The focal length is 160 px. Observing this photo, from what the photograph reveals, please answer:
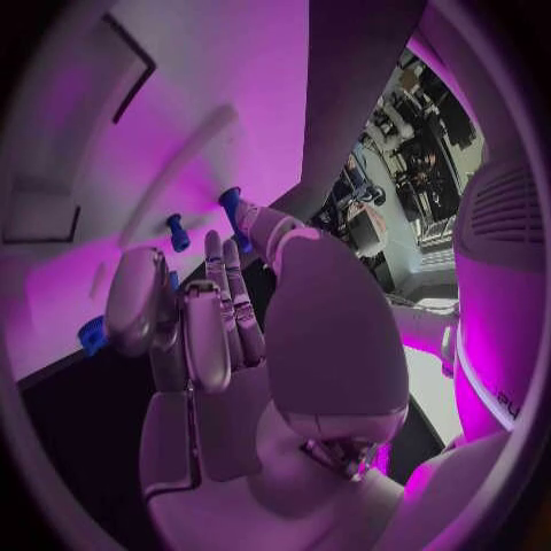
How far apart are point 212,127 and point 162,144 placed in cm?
2.7

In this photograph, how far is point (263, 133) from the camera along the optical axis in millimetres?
90

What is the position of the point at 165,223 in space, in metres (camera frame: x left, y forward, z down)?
(0.076, 0.094, -0.030)

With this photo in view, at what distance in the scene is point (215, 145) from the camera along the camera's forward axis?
73mm

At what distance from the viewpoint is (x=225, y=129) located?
6.9cm

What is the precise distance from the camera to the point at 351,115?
0.404ft

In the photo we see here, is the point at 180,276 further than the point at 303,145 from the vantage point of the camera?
Yes

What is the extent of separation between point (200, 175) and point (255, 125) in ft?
0.139

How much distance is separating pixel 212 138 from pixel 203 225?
0.080m

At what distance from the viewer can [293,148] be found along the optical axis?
127 millimetres

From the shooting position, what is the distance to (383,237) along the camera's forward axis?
52.05 inches

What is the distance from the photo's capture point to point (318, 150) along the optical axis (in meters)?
0.161

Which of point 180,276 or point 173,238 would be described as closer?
point 173,238

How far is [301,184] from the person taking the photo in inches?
8.75

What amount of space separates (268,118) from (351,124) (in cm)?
13.7

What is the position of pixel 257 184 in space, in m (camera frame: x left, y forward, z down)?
(0.014, 0.142, -0.072)

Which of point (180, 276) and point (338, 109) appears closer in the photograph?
point (338, 109)

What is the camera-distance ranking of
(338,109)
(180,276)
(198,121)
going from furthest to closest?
(180,276)
(338,109)
(198,121)

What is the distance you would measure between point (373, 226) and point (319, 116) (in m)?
1.572

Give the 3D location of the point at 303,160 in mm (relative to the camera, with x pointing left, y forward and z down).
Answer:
(-37, 159, -108)

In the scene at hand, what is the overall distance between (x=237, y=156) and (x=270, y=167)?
0.153 feet

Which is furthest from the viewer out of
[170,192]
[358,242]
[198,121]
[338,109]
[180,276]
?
[358,242]

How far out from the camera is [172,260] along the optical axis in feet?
0.488
